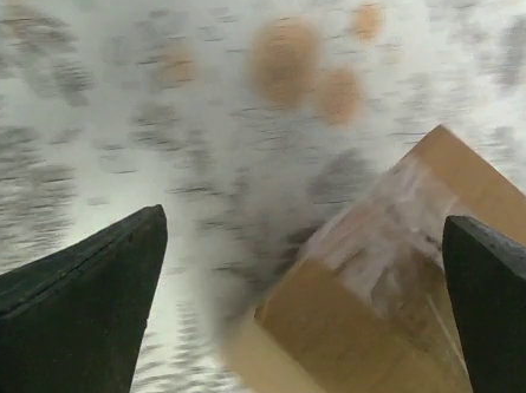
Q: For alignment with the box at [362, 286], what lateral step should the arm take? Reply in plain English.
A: I need to move sideways to line up with the box at [362, 286], and the move is 1.6 cm to the right.
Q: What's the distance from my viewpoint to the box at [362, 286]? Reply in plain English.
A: By my estimate, the box at [362, 286] is 13.9 cm from the camera.
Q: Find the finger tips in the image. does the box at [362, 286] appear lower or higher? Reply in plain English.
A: In the image, the box at [362, 286] appears lower than the finger tips.
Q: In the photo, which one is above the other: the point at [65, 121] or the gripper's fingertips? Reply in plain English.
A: The point at [65, 121] appears above the gripper's fingertips in the photo.
